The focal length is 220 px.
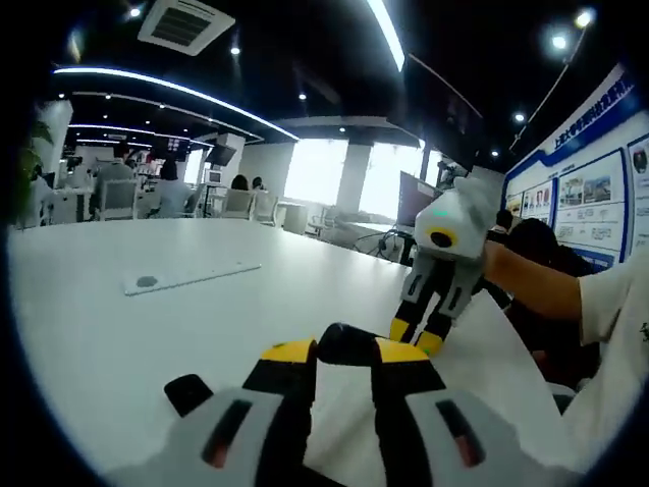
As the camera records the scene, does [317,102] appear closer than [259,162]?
Yes

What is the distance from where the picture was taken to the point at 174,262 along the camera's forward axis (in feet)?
1.17

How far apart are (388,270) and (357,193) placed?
4.40m

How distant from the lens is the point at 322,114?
398.1cm

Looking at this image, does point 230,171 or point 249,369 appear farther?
point 230,171

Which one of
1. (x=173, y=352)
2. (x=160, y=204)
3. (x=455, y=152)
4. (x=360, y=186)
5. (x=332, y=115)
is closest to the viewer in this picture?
(x=173, y=352)

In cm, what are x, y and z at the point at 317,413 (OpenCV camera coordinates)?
(-0.9, 13.8, 13.4)

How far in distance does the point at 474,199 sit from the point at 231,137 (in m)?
6.39

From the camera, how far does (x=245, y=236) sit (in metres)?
0.70

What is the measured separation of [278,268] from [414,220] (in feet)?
2.07

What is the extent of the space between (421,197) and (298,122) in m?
4.51

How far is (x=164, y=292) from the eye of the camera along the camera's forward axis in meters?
0.25

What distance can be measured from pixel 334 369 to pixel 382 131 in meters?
5.13

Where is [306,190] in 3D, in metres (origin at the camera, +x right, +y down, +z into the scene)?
(-0.474, -1.357, 5.331)

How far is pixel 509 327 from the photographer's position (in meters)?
0.31

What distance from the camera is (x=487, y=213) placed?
159 millimetres

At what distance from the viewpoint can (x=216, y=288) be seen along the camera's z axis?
0.31m

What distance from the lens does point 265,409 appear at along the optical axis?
4.9 centimetres

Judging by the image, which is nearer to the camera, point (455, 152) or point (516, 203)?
point (455, 152)

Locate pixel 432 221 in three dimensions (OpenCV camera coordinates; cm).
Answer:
(10.1, -2.1, 18.2)

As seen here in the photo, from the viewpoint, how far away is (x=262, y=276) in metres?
0.40

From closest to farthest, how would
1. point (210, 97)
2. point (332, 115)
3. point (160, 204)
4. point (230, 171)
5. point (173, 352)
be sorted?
point (173, 352), point (160, 204), point (210, 97), point (332, 115), point (230, 171)

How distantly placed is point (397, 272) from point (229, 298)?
492 mm
